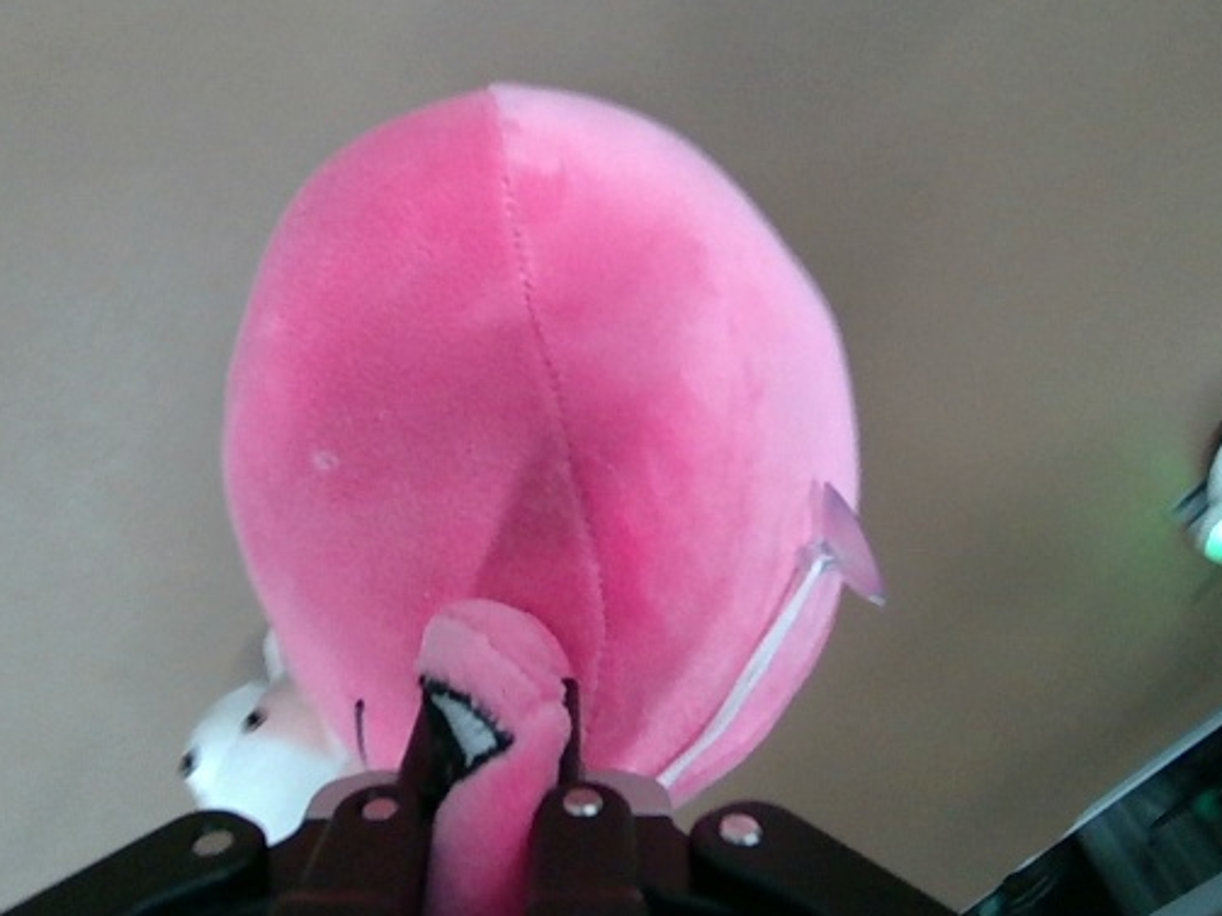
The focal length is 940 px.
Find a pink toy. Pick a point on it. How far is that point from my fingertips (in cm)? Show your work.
Where the fingertips would meet: pixel (502, 727), depth ≈ 16.4 cm
Pink toy: pixel (540, 436), depth ≈ 16.2 cm
Forward = object depth - fingertip depth = 16.2 - 16.4 = -0.2 cm
Right of the fingertips ≈ 0.7 cm
Down from the fingertips ≈ -5.1 cm
Total distance = sqrt(forward^2 + right^2 + down^2) = sqrt((-0.2)^2 + 0.7^2 + (-5.1)^2) = 5.2 cm
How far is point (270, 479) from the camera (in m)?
0.162
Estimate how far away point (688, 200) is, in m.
0.183
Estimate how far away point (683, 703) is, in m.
0.157
